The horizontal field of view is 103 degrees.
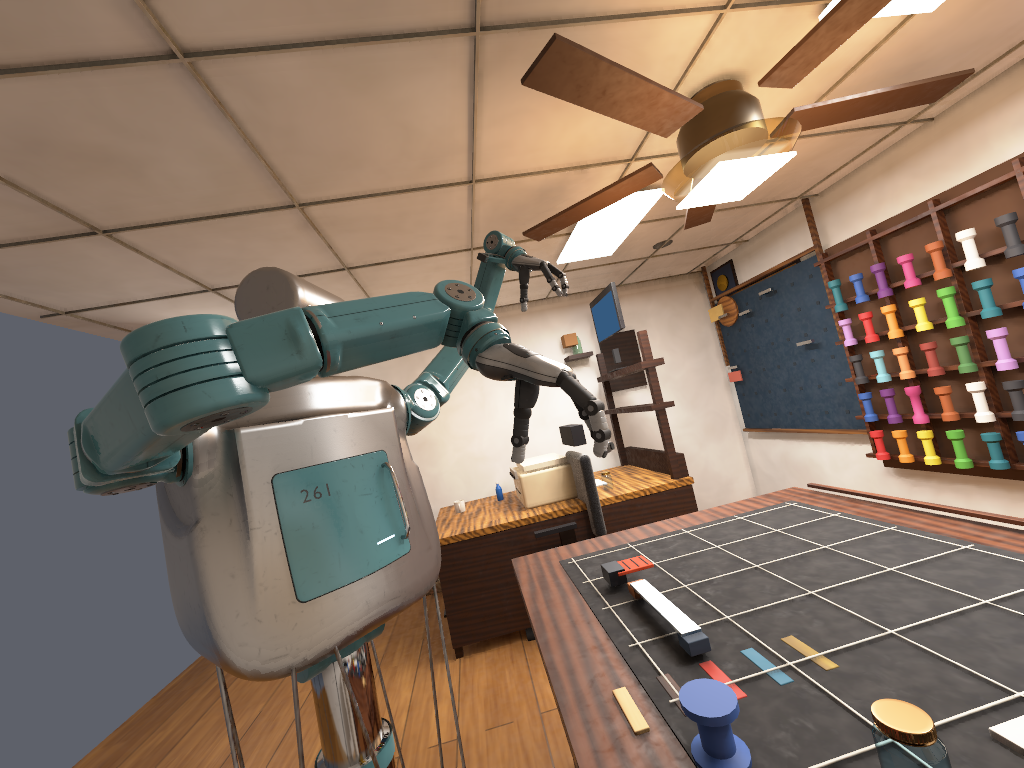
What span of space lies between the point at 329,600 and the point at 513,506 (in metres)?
2.713

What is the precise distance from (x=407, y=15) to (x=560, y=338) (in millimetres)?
3282

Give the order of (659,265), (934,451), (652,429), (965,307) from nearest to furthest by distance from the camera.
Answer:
(965,307)
(934,451)
(659,265)
(652,429)

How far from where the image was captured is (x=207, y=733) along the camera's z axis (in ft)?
8.037

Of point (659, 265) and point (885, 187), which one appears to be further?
point (659, 265)

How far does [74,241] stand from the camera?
1766 mm

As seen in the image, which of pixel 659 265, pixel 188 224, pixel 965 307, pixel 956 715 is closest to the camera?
pixel 956 715

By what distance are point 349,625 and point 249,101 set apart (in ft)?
4.981

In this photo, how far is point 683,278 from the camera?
4472mm

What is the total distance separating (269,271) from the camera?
657mm

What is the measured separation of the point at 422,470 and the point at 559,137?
311.1cm

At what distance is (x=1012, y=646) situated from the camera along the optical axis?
0.765 metres

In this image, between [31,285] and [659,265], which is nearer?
[31,285]

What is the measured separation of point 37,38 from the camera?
0.986m

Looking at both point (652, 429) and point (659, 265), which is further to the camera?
point (652, 429)

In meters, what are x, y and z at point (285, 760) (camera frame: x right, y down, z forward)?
(-1.156, 1.922, 2.091)

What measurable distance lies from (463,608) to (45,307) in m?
2.980

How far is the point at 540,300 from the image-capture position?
13.966 feet

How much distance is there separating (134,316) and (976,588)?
398.9 centimetres

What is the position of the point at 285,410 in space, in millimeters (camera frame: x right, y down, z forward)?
(-365, 43, 660)

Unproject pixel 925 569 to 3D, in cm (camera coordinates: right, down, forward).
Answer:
(107.7, 48.3, 106.7)

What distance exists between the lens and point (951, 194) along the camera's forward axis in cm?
218.6

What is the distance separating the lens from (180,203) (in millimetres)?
1668
